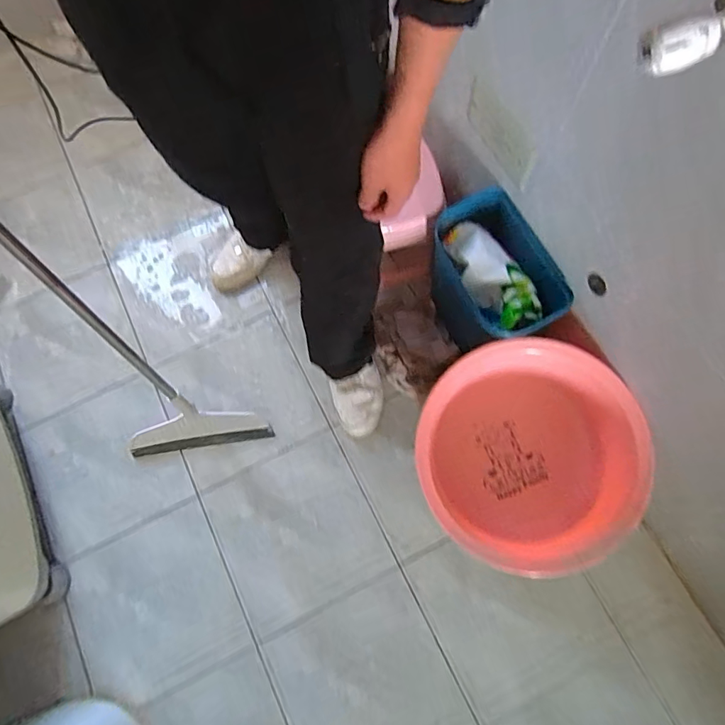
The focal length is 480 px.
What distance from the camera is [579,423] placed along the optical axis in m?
0.850

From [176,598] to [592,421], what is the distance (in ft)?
2.697

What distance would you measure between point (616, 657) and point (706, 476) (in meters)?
0.390

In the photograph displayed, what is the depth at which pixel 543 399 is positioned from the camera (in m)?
0.878

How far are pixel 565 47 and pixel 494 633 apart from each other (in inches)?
36.31

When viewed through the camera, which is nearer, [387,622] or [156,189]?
[387,622]

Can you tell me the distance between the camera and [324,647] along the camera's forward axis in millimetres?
879

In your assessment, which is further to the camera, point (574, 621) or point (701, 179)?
point (574, 621)

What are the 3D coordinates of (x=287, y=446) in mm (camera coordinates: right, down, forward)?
(-153, 172, 992)

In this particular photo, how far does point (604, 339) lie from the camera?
77.1 cm

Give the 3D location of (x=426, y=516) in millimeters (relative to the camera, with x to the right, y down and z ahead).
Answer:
(125, 301, 945)

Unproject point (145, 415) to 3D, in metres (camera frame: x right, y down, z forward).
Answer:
(-0.453, 0.110, 1.012)

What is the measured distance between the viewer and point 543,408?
0.879 metres

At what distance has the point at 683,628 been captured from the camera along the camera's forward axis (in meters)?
0.835

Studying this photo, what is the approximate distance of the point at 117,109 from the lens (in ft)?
4.036

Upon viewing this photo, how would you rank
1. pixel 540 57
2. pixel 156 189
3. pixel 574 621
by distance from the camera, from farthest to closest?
pixel 156 189, pixel 574 621, pixel 540 57

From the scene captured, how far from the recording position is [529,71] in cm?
67.3

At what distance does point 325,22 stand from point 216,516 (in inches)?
33.36

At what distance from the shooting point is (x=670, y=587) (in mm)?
857

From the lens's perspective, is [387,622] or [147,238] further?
[147,238]

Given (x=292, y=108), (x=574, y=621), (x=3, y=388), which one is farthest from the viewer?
(x=3, y=388)

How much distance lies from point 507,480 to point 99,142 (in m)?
1.234

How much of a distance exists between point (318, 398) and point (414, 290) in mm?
313
